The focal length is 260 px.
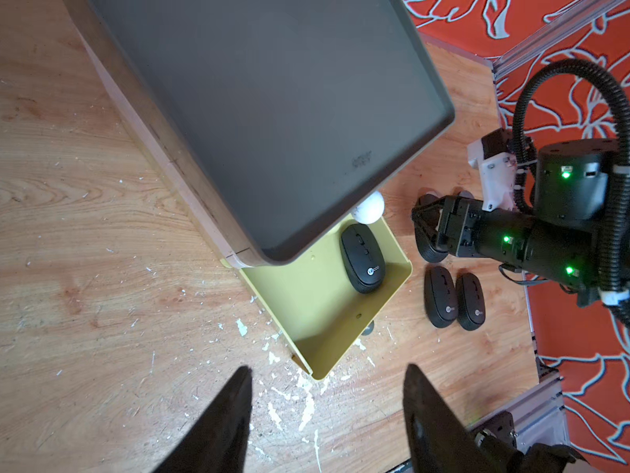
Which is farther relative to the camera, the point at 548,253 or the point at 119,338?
the point at 119,338

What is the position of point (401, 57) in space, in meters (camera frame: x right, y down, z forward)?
(0.068, -0.130, 0.199)

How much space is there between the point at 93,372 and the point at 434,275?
0.475 m

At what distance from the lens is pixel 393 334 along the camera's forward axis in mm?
431

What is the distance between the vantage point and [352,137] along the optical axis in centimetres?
17.1

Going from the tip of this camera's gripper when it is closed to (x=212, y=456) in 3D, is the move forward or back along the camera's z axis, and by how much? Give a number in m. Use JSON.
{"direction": "back", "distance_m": 0.030}

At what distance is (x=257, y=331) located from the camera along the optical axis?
34.3 centimetres

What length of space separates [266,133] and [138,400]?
0.299 m

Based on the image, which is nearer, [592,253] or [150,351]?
[592,253]

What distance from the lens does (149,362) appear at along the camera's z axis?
295mm

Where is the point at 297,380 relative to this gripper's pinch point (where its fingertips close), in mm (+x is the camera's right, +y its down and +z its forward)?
(-27, 131, 262)

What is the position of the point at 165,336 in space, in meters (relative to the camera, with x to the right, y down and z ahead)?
(-0.164, 0.103, 0.303)

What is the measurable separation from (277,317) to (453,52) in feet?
2.157

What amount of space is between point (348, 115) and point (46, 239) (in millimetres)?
310

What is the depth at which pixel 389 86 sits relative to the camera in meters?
0.190

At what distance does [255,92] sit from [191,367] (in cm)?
28.9

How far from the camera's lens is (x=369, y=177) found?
0.569ft

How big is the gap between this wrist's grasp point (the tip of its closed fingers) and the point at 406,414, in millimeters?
29

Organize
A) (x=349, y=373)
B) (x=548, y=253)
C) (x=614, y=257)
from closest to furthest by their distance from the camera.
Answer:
1. (x=614, y=257)
2. (x=548, y=253)
3. (x=349, y=373)

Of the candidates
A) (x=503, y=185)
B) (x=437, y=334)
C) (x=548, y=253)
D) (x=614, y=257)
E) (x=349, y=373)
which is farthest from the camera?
(x=437, y=334)

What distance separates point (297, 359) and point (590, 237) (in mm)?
329

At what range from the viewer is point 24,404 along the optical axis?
0.836 feet

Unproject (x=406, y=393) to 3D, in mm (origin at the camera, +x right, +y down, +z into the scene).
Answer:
(31, 50, 89)

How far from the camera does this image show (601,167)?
0.194 metres

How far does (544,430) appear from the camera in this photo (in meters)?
0.576

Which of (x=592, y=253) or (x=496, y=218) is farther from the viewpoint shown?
(x=496, y=218)

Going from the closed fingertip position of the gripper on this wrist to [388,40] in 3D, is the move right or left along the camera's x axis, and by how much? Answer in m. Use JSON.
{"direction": "right", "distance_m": 0.051}
